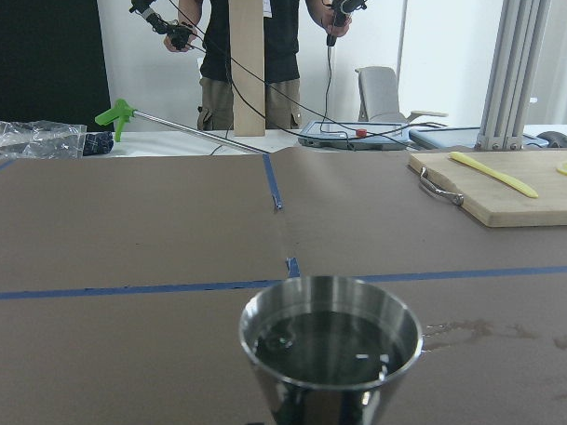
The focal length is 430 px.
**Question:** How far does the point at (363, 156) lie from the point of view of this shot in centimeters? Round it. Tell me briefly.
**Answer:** The scene depth at the point at (363, 156) is 71 centimeters.

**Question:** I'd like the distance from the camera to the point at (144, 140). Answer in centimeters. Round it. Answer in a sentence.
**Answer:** In camera coordinates, the point at (144, 140) has a depth of 125 centimeters.

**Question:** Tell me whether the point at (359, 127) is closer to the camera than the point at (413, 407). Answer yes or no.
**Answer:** No

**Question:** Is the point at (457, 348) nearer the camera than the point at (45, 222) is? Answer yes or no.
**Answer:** Yes

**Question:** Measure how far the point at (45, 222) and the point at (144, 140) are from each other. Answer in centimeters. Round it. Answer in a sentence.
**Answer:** distance from the point at (45, 222) to the point at (144, 140) is roughly 83 centimeters

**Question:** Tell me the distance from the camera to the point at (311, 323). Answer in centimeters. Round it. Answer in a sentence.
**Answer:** The camera's distance to the point at (311, 323) comes out to 16 centimeters.

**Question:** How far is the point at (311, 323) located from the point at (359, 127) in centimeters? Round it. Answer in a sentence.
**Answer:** As the crow flies, the point at (311, 323) to the point at (359, 127) is 118 centimeters.

